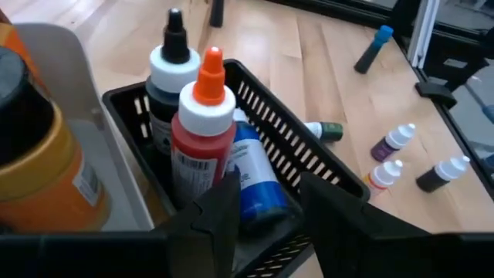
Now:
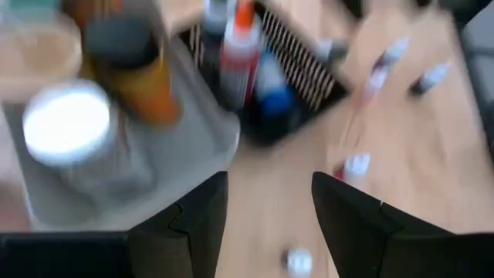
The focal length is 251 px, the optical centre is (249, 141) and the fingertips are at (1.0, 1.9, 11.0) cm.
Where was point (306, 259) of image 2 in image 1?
out of view
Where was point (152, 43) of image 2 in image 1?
[29, 92]
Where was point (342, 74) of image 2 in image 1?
[341, 164]
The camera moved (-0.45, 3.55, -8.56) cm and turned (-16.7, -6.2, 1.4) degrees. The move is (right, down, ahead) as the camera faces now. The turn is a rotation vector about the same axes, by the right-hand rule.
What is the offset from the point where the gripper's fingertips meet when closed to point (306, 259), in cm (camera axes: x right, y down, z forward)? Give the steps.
In image 1: out of view, so can't triangulate
Depth by eye ≈ 19.3 cm
Right of the camera = (x − centre x) × depth ÷ focal length = (306 − 249) × 19.3 ÷ 251 = 4.4 cm
Down from the camera = (y − centre y) × depth ÷ focal length = (259 − 141) × 19.3 ÷ 251 = 9.1 cm
From the fingertips = (right, down, depth) − fingertips = (4.4, 9.1, 19.3) − (1.0, 1.9, 11.0) = (3.4, 7.2, 8.3) cm
Between the fingers? no
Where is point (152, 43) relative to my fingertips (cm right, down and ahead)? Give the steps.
In image 1: (29, 92)
Lens distortion: small
Corrected for the turn = (29, 92) rotated by (16.7, 6.2, -1.4) degrees = (53, 23)
Parallax in x = 53 − 152 = -99 px
Pixels from centre = 53 − 249 = -196 px
Depth = (focal length × move right − pixels from centre × move ahead) ÷ parallax = (251 × (-0.45) − (-196) × (-8.56)) ÷ (-99) = (-112.95 − 1677.76) ÷ (-99) = -1790.71 ÷ (-99) = 18.1 cm
Right of the camera = (x − centre x) × depth ÷ focal length = (152 − 249) × 18.1 ÷ 251 = -7.0 cm
Down from the camera = (y − centre y) × depth ÷ focal length = (43 − 141) × 18.1 ÷ 251 = -7.1 cm
From the fingertips = (right, down, depth) − fingertips = (-7.0, -7.1, 18.1) − (1.0, 1.9, 11.0) = (-8.0, -9.0, 7.1) cm
Between the fingers? no
